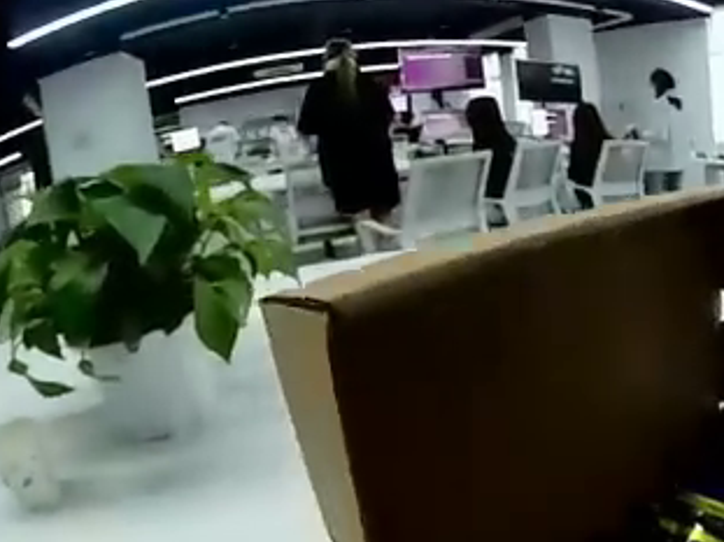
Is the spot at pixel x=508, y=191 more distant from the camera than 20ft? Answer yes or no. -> no
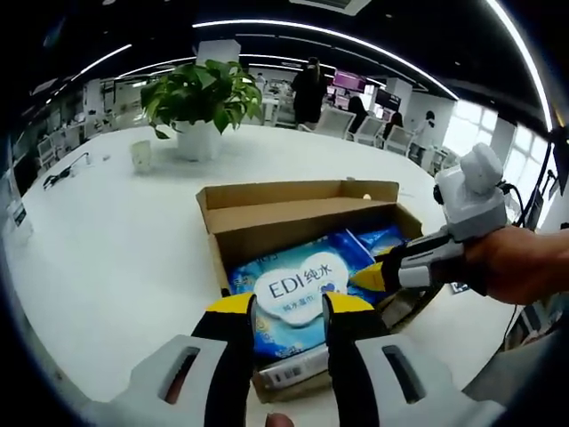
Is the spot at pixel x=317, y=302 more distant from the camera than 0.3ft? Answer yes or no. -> yes
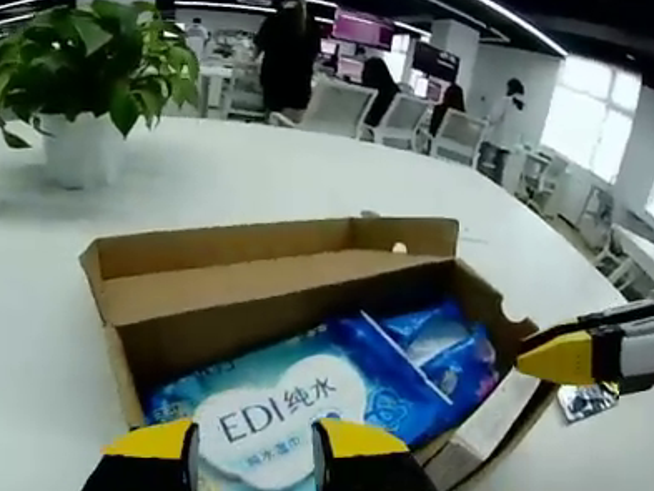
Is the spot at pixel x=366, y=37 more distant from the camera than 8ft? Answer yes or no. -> yes
